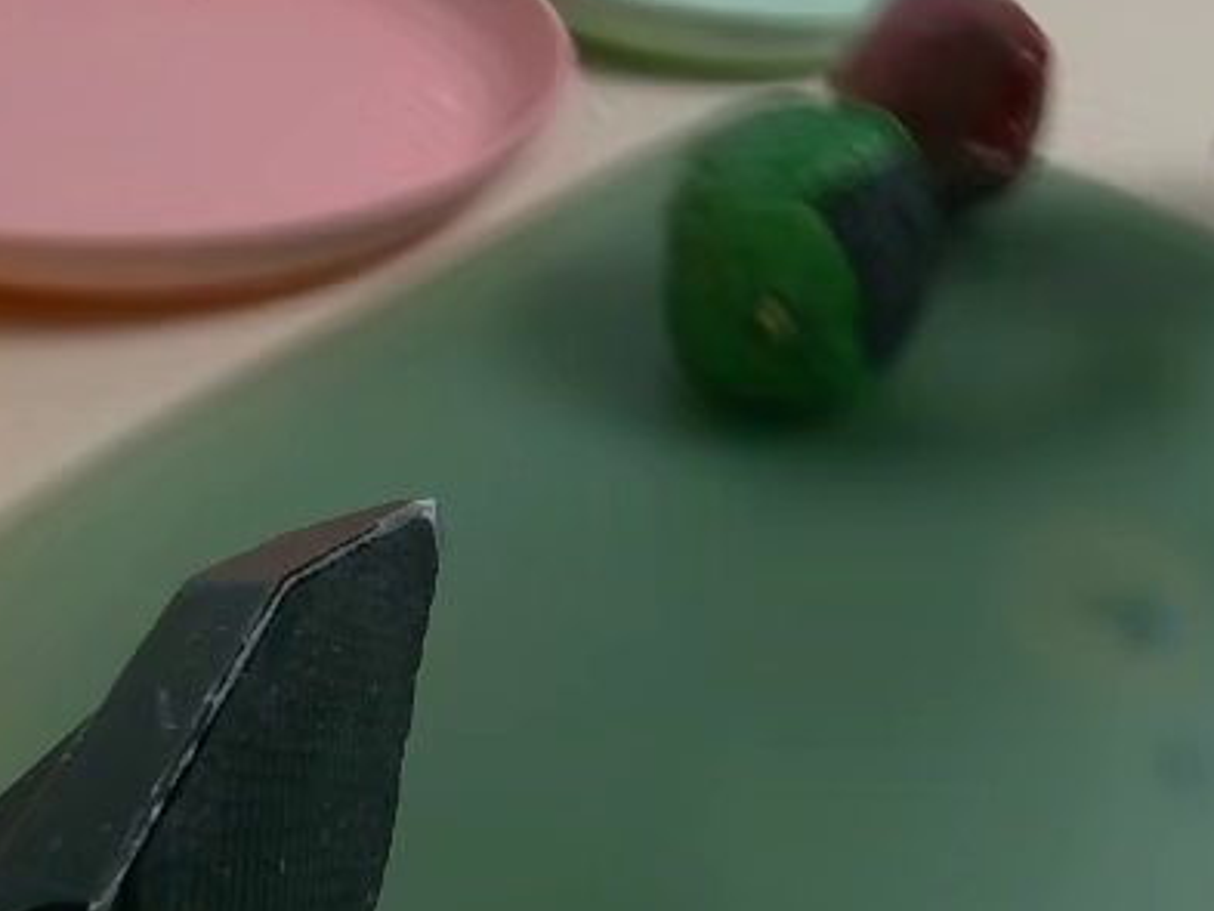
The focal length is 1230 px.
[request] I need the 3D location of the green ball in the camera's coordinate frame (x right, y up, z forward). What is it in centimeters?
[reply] (0.8, 3.6, 21.1)
